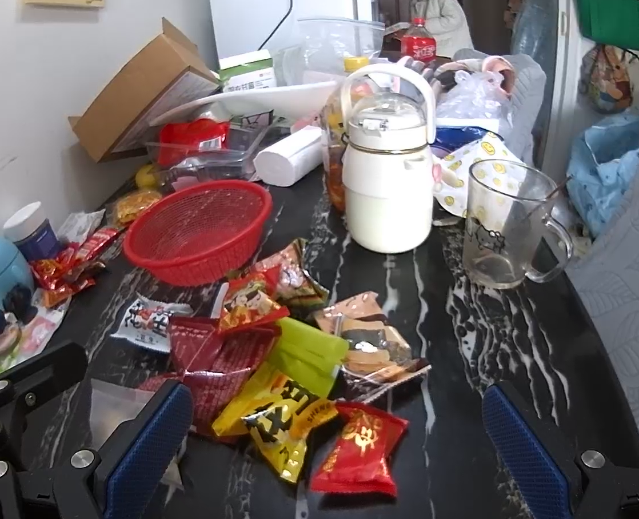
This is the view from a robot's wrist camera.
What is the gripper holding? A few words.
Nothing, it's empty
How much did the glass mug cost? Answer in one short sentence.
I can't tell its price from a photo.
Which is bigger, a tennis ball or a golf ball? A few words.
A tennis ball
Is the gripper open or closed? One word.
Open
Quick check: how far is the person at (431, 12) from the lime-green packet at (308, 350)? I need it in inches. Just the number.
89.3
